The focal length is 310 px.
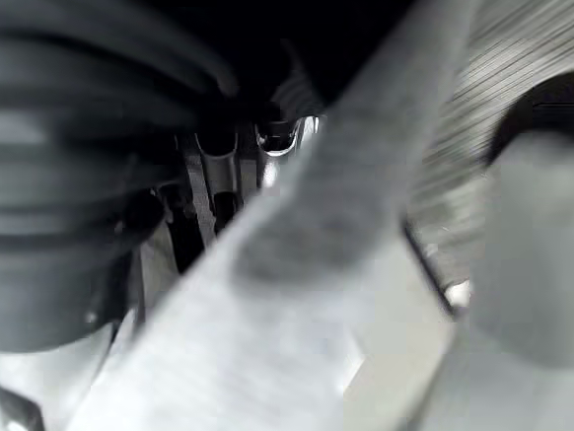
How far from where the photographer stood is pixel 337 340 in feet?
0.222

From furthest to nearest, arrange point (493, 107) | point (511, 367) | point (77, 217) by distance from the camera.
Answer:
1. point (493, 107)
2. point (511, 367)
3. point (77, 217)

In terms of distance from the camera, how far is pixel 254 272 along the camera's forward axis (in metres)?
0.061

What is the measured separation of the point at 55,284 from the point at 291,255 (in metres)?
0.043

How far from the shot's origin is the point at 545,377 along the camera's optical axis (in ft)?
0.302

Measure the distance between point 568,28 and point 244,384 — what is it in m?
0.712

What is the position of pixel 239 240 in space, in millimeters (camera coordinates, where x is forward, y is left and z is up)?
(61, 10, -5)

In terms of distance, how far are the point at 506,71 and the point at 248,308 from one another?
2.356ft

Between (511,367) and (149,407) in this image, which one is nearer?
(149,407)

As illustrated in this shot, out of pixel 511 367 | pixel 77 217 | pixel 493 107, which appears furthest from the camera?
pixel 493 107

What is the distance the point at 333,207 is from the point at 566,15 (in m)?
0.682

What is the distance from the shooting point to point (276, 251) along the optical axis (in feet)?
0.204

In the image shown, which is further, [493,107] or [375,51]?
[493,107]

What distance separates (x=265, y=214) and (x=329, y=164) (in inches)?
0.63

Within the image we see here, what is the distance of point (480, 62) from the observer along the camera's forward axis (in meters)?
0.610

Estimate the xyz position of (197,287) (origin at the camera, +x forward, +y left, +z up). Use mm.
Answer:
(60, 18, -14)

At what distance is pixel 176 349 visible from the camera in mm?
58

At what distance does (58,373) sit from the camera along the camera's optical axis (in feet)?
0.198

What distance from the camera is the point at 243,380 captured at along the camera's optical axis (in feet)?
0.199

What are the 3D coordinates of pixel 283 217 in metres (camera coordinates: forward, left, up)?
(0.062, 0.001, 0.000)

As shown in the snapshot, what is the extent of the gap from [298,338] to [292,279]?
0.044ft

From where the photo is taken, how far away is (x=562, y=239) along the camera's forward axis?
11.0 cm
